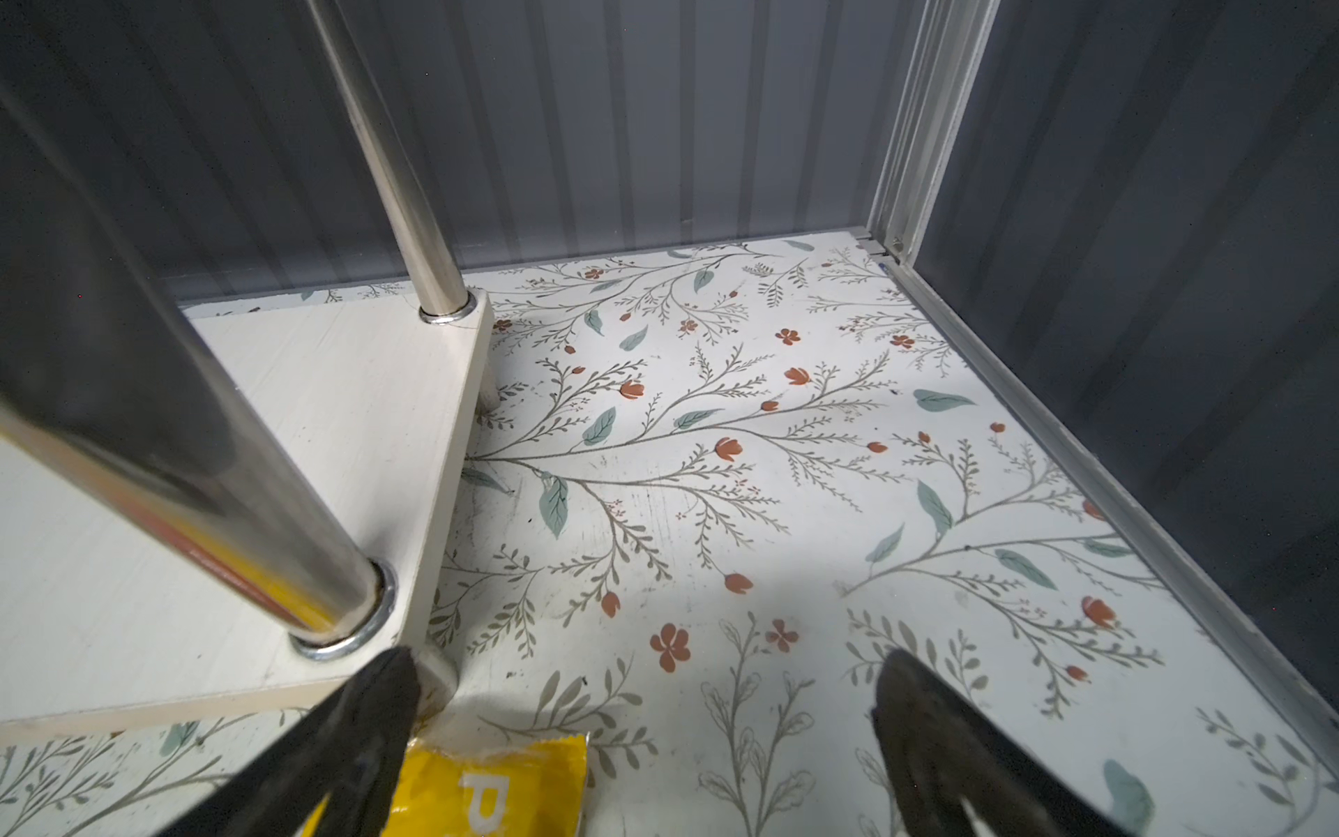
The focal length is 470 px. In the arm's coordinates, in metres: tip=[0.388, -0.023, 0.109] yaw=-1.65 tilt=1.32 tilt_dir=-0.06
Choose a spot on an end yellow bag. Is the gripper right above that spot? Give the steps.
End yellow bag: at (509, 792)
Spot straight below the gripper: (663, 803)
Offset right in the picture ≈ -0.048 m
Offset up in the picture ≈ -0.002 m
Picture right, in the arm's axes = (cos(yaw), sin(yaw)) = (cos(-1.65), sin(-1.65)) = (-0.079, -0.997)
Picture up, in the arm's axes = (-sin(yaw), cos(yaw)) = (0.997, -0.079)
Move = offset right × picture right + offset up × picture up = -0.048 × (-0.079, -0.997) + (-0.002) × (0.997, -0.079) = (0.002, 0.048) m
Target = tip + move = (0.388, -0.023) + (0.002, 0.048) = (0.390, 0.025) m
Length of the move = √(0.002² + 0.048²) = 0.048 m
Lined up (within 0.02 m)? 0.048 ≥ 0.02, so no
